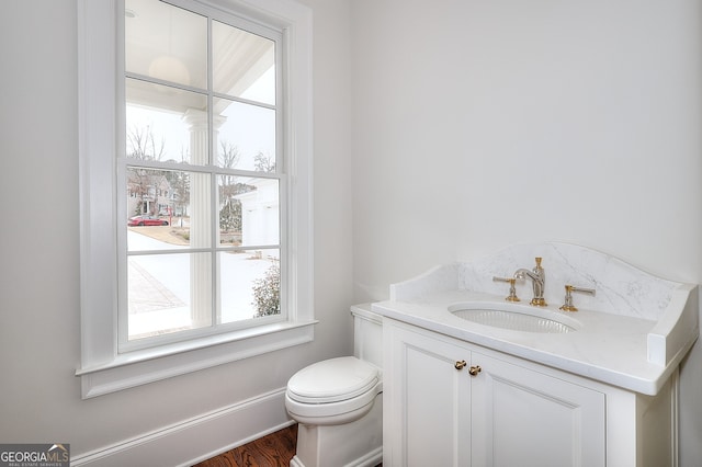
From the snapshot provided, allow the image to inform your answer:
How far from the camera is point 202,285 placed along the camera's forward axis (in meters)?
1.75

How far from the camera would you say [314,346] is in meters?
2.09

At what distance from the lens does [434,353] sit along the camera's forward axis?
115 centimetres

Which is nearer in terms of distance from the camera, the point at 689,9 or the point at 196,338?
the point at 689,9

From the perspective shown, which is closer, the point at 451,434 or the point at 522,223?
the point at 451,434

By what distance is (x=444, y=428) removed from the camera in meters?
1.11

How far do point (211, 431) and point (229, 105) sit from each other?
1729mm

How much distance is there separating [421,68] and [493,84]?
0.46m

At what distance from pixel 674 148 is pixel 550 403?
91 centimetres

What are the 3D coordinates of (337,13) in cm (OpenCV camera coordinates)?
(-9, -146, 220)

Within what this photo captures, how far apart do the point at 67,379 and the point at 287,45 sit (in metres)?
2.01

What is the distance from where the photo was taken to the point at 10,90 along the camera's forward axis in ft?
4.14

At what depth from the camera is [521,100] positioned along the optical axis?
1.41 meters

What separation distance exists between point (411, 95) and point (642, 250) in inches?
50.8

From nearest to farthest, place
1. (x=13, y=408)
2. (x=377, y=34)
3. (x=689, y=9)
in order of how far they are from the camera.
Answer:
1. (x=689, y=9)
2. (x=13, y=408)
3. (x=377, y=34)

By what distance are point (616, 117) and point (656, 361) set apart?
0.84 meters

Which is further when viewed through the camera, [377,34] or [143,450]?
[377,34]

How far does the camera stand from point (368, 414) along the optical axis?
5.29 feet

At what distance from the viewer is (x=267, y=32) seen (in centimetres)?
198

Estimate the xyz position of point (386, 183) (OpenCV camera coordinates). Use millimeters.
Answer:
(220, -307, 2037)

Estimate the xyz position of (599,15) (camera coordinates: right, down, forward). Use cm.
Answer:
(89, -78, 119)

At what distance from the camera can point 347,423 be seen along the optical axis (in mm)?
1489

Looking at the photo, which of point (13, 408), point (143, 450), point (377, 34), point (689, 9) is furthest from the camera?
point (377, 34)
